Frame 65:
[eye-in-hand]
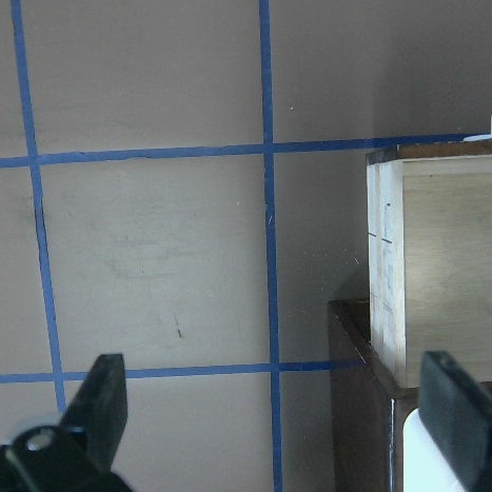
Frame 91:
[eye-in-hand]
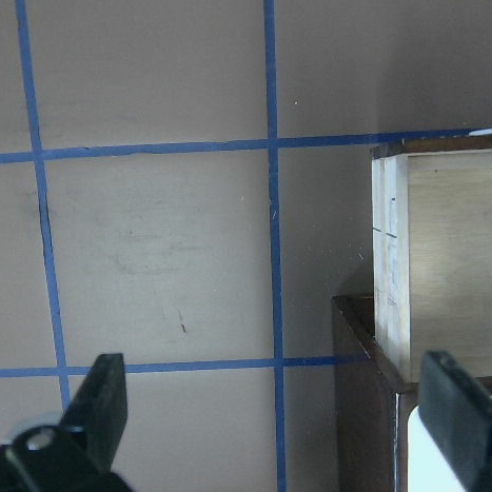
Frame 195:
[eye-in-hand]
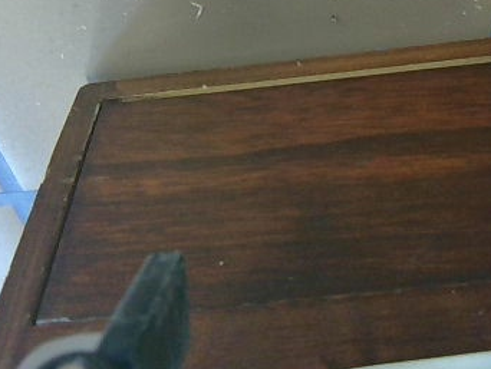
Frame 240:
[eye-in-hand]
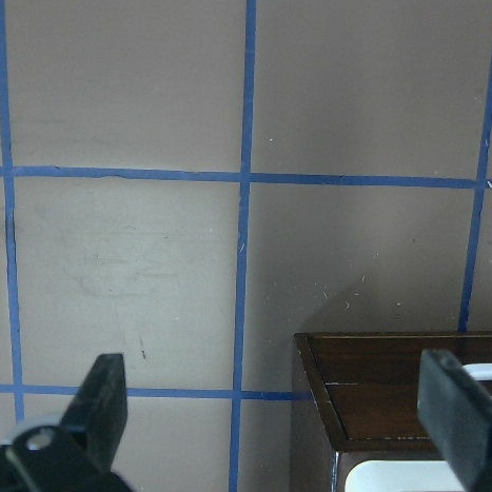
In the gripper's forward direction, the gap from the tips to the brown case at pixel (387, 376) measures 242 millimeters.
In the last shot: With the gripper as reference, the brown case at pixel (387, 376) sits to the right.
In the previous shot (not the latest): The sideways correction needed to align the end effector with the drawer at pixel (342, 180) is 12 millimeters left.
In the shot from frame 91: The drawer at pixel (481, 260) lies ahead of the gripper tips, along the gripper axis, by 232 millimeters.
